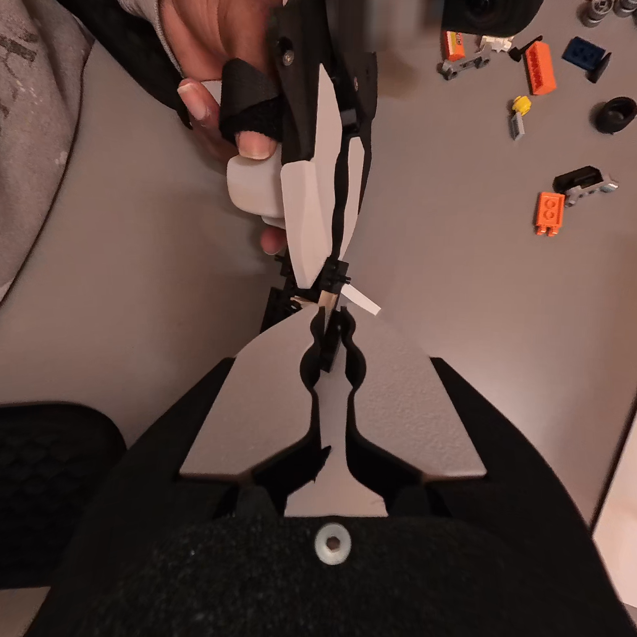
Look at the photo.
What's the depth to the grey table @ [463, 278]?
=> Looking through the camera, the grey table @ [463, 278] is about 8.7 in away.
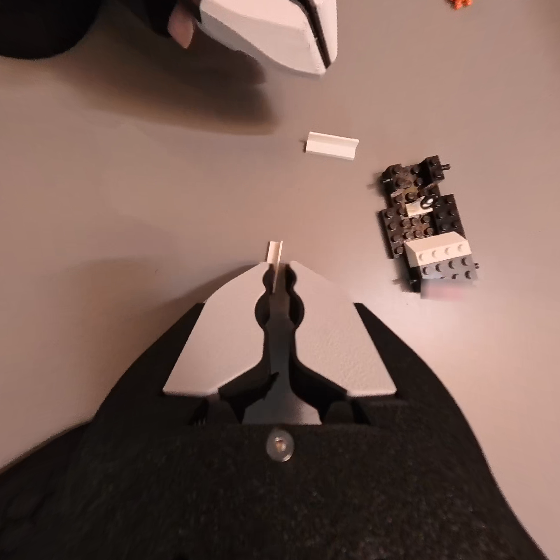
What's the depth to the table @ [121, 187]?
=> Looking through the camera, the table @ [121, 187] is about 6.0 in away.
